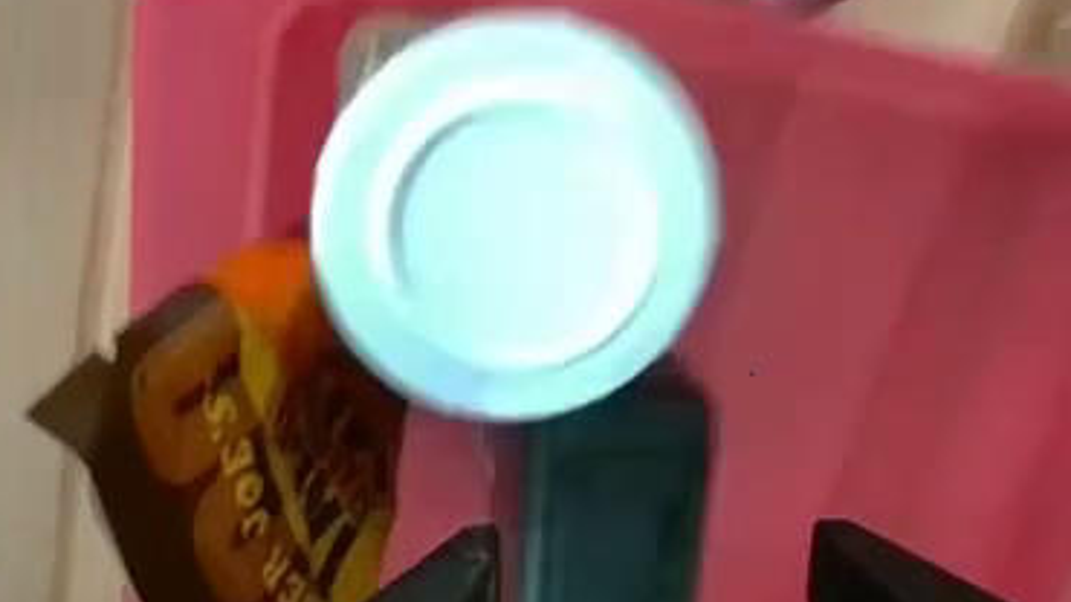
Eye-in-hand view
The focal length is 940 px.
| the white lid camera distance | 102 mm |
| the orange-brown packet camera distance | 117 mm |
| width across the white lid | 44 mm |
